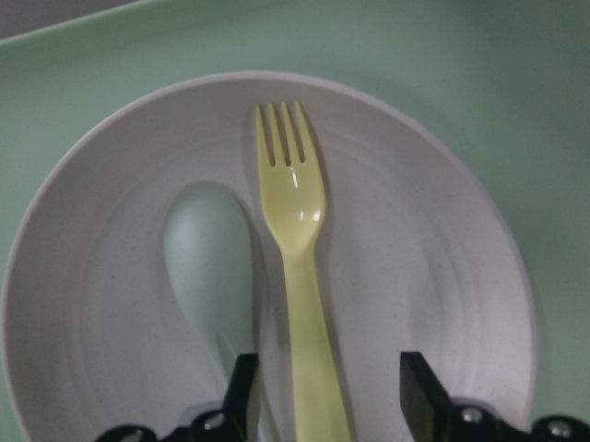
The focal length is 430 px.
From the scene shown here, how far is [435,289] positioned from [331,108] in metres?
0.080

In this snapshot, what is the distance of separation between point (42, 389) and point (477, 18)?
8.87 inches

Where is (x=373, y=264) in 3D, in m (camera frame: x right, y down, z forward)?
(0.031, 0.017, 0.171)

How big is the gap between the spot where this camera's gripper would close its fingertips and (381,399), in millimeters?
31

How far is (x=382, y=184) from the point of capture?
16.6cm

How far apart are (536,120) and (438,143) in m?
0.048

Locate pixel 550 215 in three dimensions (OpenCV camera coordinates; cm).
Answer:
(10.0, -0.3, 16.7)

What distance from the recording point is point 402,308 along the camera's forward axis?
171 mm

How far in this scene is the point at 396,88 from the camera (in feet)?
0.556

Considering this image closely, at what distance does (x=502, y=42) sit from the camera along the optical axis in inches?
6.50

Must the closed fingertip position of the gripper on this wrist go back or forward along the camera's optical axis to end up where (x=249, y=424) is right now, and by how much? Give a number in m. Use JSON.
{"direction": "back", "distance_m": 0.037}

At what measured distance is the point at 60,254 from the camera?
0.170m

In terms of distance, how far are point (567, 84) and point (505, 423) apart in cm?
13.0

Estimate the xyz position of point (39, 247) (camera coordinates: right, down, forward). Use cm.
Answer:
(-10.0, 1.0, 16.6)

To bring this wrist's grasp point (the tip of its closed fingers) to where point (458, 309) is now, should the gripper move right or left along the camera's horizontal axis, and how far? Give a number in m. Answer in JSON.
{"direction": "right", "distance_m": 0.050}

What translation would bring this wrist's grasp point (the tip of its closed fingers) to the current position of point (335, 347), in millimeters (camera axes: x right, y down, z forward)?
(4, -7, 15)

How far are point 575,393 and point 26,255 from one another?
224mm

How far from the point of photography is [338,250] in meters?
0.172

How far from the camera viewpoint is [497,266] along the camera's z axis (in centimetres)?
15.4

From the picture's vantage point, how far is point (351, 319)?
0.569 ft

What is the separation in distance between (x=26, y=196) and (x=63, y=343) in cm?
6.6

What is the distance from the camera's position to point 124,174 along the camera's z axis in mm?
166
